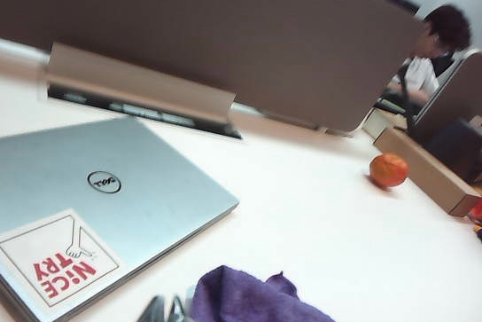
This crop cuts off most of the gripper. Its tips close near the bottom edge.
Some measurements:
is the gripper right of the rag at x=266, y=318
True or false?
false

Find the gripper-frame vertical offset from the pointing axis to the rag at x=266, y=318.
down 25.9 centimetres

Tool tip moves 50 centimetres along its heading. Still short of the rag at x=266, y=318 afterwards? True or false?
false

